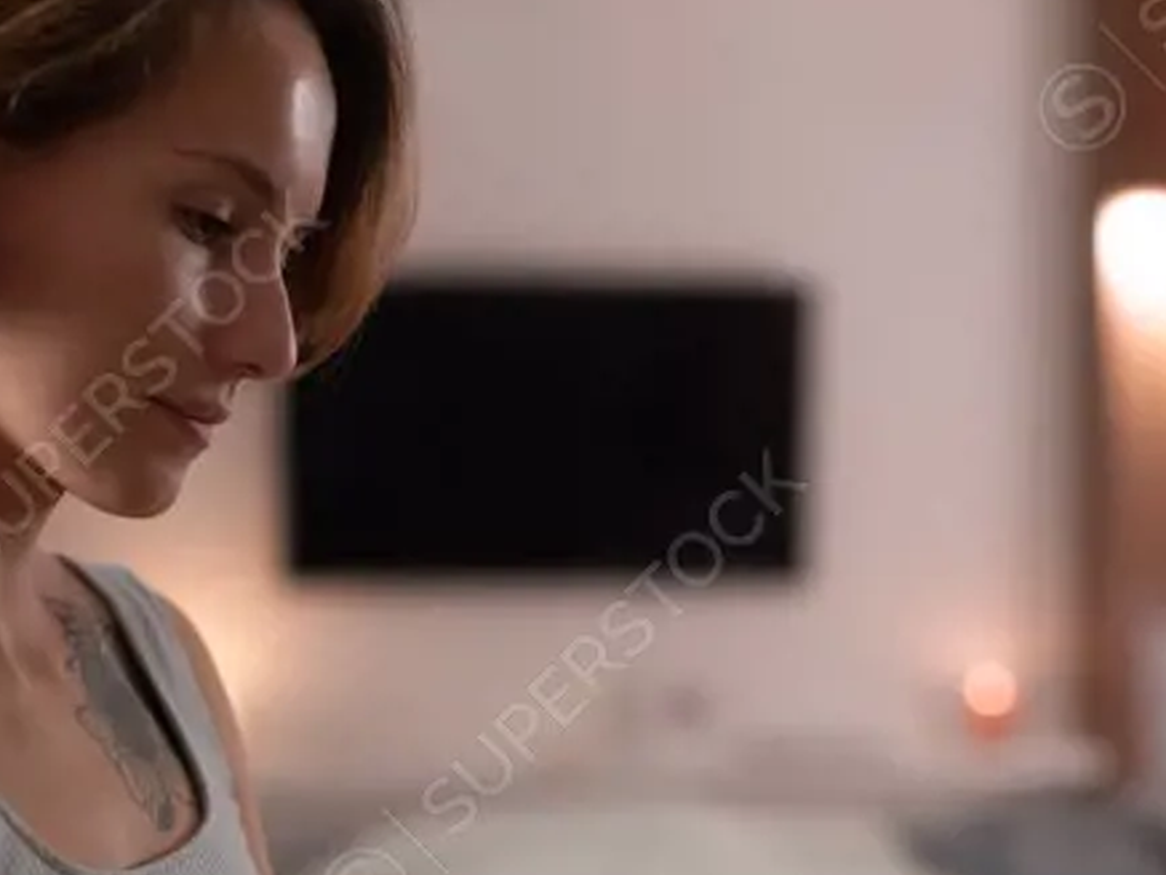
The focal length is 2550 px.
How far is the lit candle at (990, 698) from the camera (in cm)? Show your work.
Endpoints: (989, 659), (989, 738)
Actual size ≈ 17.4 cm
Size in the image = 738 - 659 = 79 px
Distance from the camera = focal length · actual size / size in the image = 2550 · 17.4 / 79 = 561.6 cm
